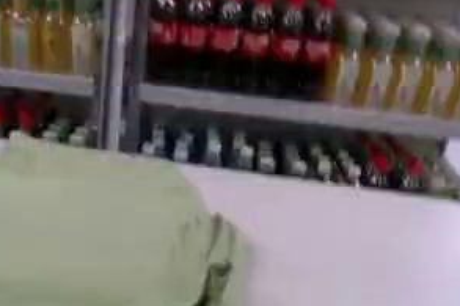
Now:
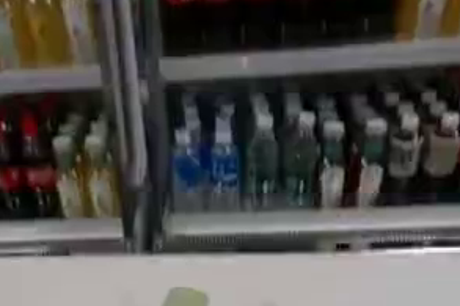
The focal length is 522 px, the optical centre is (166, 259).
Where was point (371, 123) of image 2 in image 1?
[296, 163]
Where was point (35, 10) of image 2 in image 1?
[49, 26]
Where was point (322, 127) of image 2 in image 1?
[259, 160]
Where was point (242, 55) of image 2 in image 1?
[204, 93]
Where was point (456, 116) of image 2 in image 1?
[358, 168]
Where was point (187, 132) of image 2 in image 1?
[153, 146]
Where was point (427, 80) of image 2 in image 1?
[343, 144]
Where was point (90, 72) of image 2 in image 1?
[83, 82]
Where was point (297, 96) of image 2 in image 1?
[243, 135]
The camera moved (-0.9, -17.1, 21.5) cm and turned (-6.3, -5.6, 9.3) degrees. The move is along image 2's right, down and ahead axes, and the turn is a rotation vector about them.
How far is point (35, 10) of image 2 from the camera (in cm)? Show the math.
In image 1: (49, 26)
Lens distortion: small
With the camera's turn undone = (49, 26) rotated by (6.3, 5.6, -9.3) degrees = (55, -21)
Shift in y = -21 - 10 = -31 px
Pixels from centre = -21 - 259 = -280 px
Depth = (focal length * move down - pixels from centre * move ahead) / shift = (522 * (-17.1) - (-280) * 21.5) / (-31) = (-8926.2 - (-6020)) / (-31) = -2906.2 / (-31) = 93.7 cm
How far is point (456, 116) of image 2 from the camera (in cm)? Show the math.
In image 1: (358, 168)
Lens distortion: small
With the camera's turn undone = (358, 168) rotated by (6.3, 5.6, -9.3) degrees = (401, 66)
Shift in x = 401 - 456 = -55 px
Pixels from centre = 401 - 166 = 235 px
Depth = (focal length * move right - pixels from centre * move ahead) / shift = (522 * (-0.9) - 235 * 21.5) / (-55) = (-469.8 - 5052.5) / (-55) = -5522.3 / (-55) = 100.4 cm
